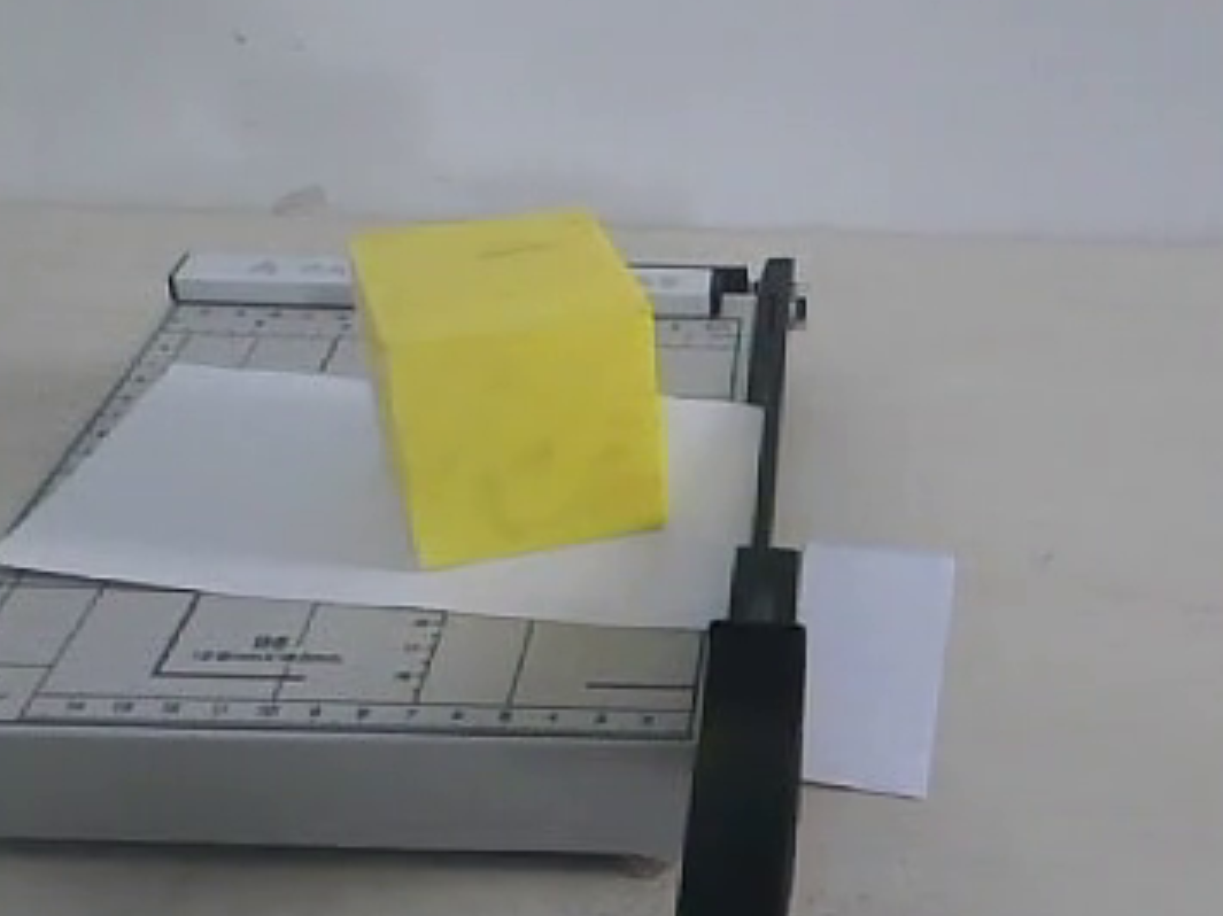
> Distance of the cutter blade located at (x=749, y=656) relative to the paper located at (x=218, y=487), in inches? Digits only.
7.1
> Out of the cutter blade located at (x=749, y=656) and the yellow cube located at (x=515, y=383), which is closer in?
cutter blade
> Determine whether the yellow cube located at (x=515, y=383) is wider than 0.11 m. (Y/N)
N.
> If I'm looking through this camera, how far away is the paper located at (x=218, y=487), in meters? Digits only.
0.433
